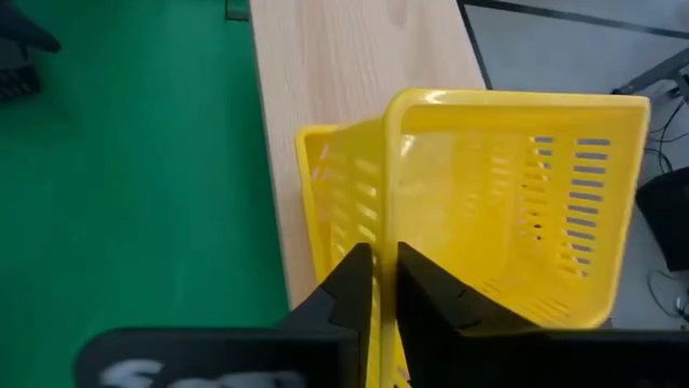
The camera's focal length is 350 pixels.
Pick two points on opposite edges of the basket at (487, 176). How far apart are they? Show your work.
Physical size ≈ 16.6 cm
Opposite edges: (313, 263), (638, 169)
Size in the image = sqrt((638 - 313)^2 + (263 - 169)^2) = 338 px
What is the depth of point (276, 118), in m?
0.221
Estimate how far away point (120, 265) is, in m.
0.295
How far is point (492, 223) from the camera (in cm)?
20.4
